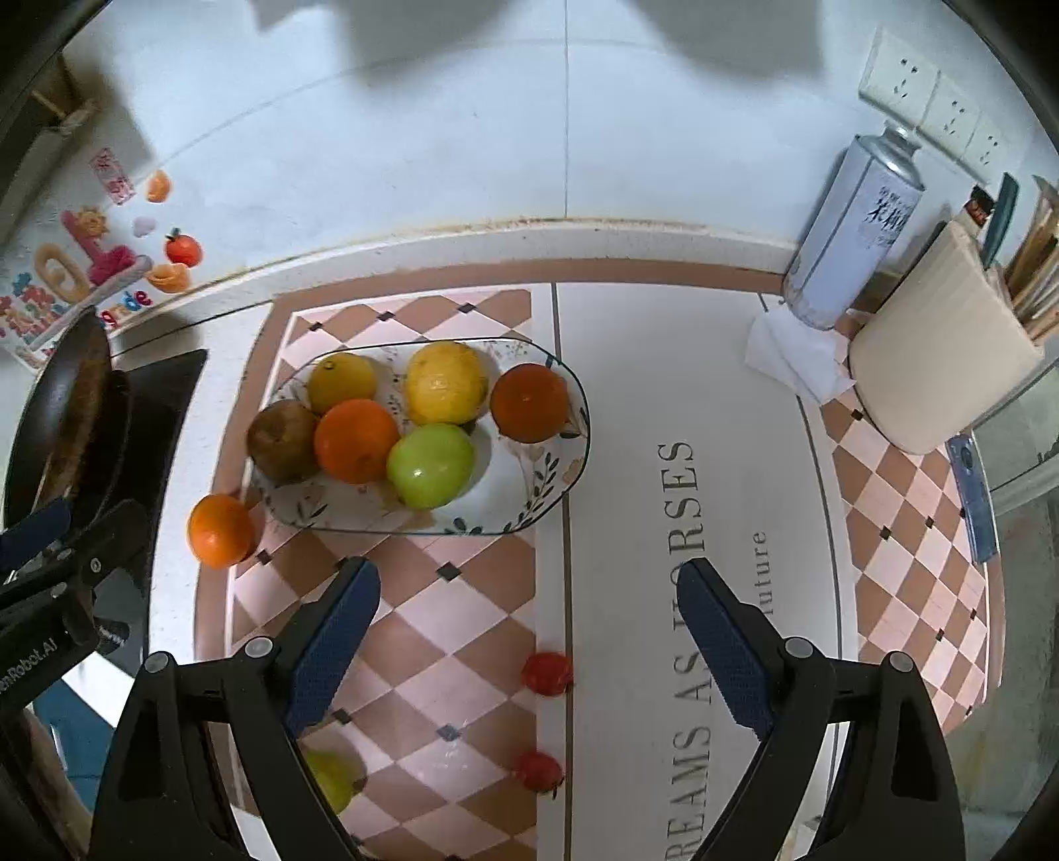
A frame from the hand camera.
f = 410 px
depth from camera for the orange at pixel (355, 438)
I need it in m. 0.261
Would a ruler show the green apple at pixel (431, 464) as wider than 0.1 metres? No.
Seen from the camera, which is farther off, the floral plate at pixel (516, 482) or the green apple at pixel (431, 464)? floral plate
